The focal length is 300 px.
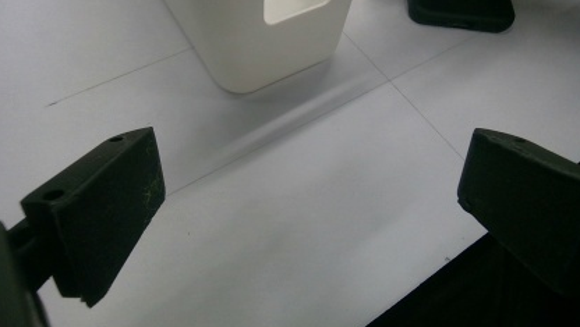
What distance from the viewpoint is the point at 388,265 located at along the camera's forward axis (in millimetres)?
153

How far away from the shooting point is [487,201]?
0.075 m

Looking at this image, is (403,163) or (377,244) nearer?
(377,244)

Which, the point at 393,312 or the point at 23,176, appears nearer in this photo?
the point at 393,312

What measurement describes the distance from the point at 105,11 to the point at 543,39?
33.1cm

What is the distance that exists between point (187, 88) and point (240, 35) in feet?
0.221

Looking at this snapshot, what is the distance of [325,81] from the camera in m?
0.203

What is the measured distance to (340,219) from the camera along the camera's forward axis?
6.39 inches

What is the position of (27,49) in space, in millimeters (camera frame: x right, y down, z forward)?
(-177, -77, 204)

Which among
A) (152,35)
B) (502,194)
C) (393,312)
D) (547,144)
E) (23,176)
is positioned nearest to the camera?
(502,194)

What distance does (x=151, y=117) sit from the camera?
0.185 metres

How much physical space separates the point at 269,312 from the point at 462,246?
4.15 inches

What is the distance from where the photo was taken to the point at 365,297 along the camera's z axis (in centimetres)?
14.6

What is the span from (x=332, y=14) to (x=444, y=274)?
0.492ft

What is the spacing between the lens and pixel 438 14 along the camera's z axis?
0.224 metres

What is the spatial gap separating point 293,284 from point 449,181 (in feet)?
0.351

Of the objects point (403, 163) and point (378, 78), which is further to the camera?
point (378, 78)

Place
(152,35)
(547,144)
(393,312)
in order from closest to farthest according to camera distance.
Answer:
(393,312) → (547,144) → (152,35)

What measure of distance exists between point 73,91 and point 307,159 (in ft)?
0.506

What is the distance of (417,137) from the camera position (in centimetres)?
18.7

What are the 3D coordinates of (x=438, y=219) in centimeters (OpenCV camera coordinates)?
(8.1, 3.1, 16.5)

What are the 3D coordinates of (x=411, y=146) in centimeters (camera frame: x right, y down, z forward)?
(7.4, -1.0, 18.4)

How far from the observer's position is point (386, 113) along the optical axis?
0.637 feet
